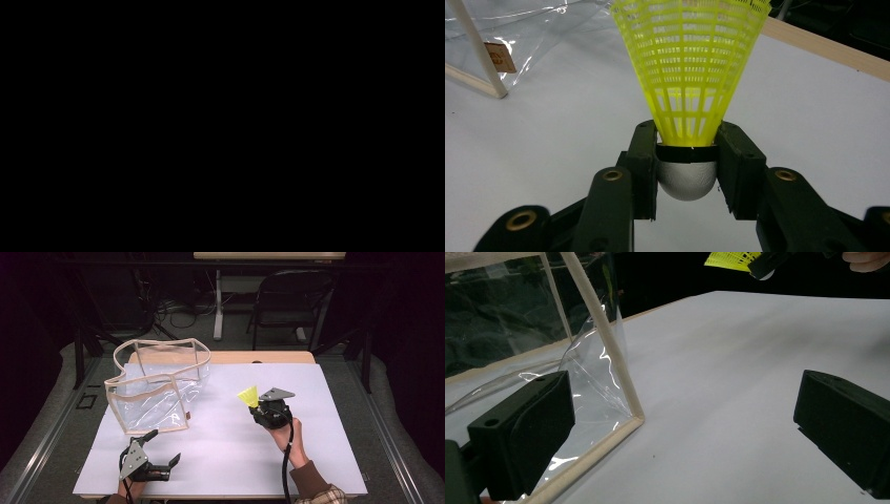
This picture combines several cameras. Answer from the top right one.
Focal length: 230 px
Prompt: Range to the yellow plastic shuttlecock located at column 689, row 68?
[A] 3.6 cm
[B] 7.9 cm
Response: B

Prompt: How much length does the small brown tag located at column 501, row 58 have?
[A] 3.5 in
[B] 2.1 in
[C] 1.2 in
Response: C

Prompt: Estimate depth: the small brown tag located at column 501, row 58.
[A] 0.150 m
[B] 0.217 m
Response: B

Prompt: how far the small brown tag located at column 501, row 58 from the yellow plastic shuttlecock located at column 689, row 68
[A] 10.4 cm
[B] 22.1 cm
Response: B

